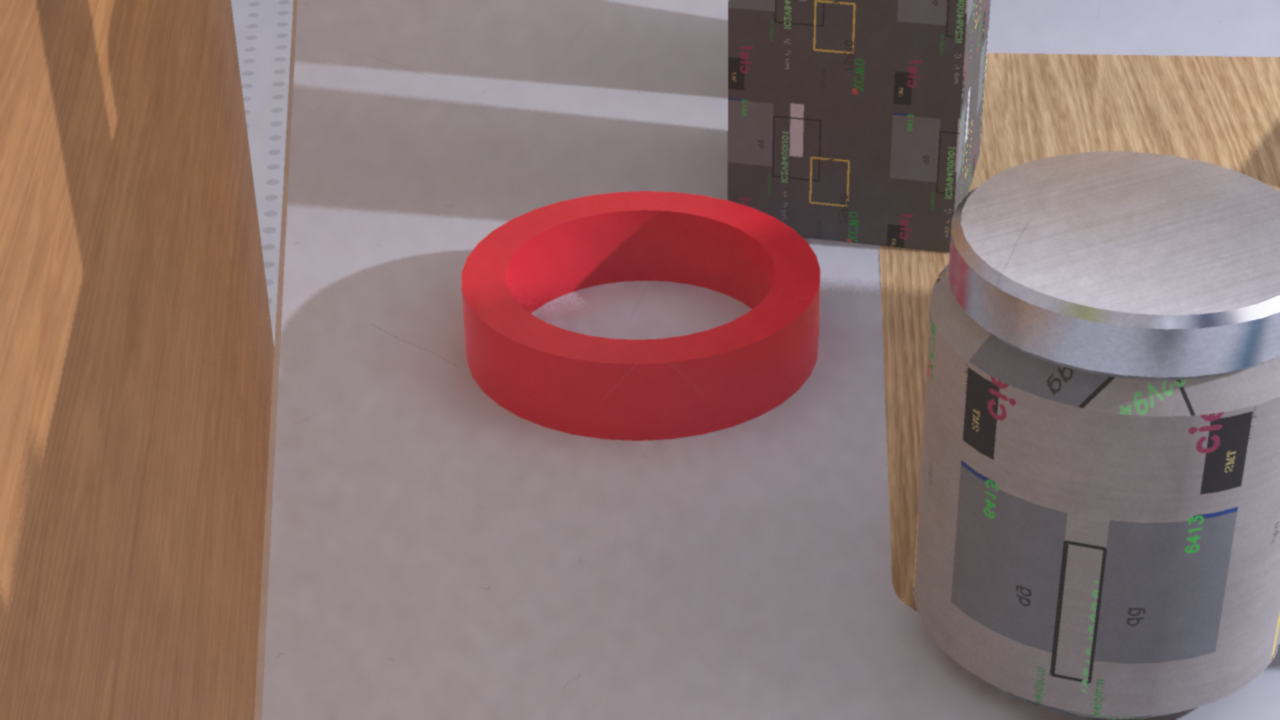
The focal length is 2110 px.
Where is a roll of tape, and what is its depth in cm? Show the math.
Location: (643, 371)
Endpoints: (463, 316), (818, 316)
Size in the image = 818 − 463 = 355 px
True size ≈ 9.8 cm
Depth = focal length × true size ÷ size in the image = 2110 × 9.8 ÷ 355 = 58.2 cm
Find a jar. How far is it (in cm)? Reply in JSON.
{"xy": [1105, 435], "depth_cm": 42.2}
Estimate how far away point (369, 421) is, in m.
0.576
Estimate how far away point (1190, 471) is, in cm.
42.5
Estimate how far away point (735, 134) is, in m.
0.650
